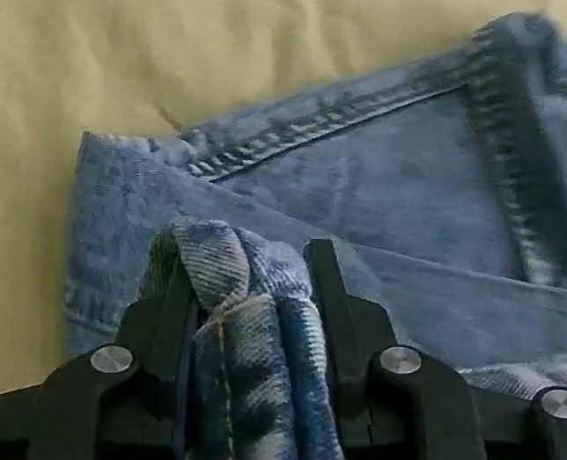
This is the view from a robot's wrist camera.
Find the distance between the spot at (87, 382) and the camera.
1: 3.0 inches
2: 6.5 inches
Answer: 1
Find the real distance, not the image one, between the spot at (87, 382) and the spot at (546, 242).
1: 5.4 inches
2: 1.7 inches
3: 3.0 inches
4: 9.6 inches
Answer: 4
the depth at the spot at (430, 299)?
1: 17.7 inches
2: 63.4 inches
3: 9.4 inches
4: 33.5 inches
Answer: 3
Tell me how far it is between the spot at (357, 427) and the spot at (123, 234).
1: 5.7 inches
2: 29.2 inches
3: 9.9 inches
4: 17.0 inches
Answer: 1
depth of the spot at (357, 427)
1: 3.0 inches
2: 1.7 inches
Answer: 1
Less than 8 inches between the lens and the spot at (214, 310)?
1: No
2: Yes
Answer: 2
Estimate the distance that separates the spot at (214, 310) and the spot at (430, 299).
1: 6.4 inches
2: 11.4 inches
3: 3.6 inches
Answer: 1
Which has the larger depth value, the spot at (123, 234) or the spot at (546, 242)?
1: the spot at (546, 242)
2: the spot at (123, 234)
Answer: 1
